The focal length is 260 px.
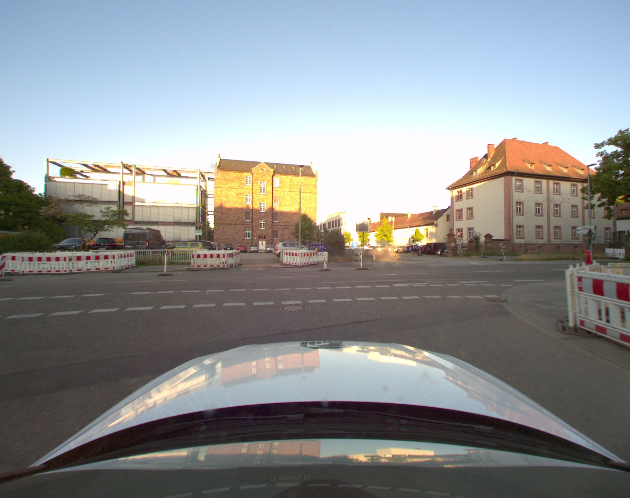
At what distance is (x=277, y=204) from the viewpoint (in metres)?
58.9

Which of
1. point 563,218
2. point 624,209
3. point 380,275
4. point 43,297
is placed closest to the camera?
point 43,297

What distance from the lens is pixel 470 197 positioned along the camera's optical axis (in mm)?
43051

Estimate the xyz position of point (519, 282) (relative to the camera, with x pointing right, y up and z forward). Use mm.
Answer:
(8113, -1329, 10461)

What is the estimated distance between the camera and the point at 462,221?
44551 mm

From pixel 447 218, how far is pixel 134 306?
5431 cm

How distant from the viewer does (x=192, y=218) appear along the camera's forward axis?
54.3m

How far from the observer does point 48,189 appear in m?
48.4

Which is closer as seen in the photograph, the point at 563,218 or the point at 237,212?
the point at 563,218

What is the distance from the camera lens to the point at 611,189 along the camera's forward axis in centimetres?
2395

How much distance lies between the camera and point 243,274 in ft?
46.9

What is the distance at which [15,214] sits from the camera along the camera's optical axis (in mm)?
38831

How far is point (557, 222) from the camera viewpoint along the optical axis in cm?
3895

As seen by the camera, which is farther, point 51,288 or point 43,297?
point 51,288

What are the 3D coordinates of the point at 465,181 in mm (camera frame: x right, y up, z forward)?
(25060, 11127, 43407)

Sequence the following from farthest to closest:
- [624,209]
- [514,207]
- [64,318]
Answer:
[624,209] → [514,207] → [64,318]

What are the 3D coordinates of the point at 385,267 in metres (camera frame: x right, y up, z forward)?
(5.13, -1.29, 19.42)

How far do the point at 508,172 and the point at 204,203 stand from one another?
5684 centimetres

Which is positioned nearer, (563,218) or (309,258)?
(309,258)

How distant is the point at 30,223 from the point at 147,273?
4361 centimetres

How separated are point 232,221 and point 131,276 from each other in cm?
4370

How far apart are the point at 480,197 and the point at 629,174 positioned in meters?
17.8

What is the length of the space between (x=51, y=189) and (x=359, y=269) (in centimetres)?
6098
